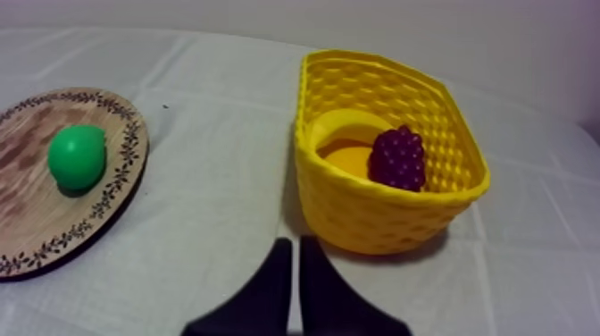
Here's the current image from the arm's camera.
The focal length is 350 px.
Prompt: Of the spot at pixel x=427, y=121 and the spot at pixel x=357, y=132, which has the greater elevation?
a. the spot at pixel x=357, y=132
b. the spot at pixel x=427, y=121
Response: b

